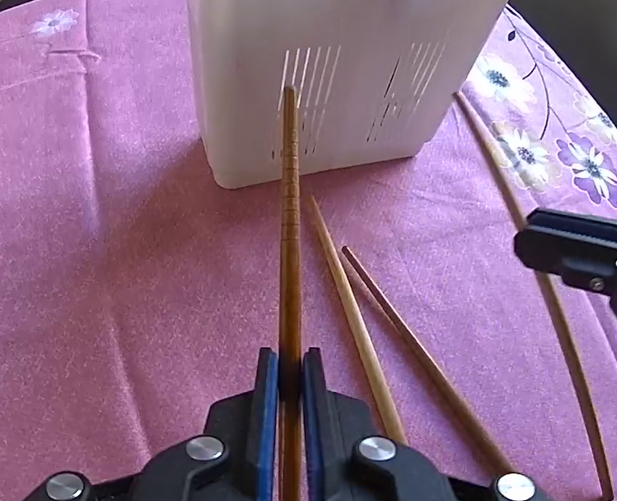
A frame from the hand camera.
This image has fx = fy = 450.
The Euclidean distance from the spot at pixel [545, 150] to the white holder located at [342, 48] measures 214 mm.
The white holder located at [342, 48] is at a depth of 169 mm.
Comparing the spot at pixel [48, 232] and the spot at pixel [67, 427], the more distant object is the spot at pixel [48, 232].
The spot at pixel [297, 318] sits 124 mm from the camera.
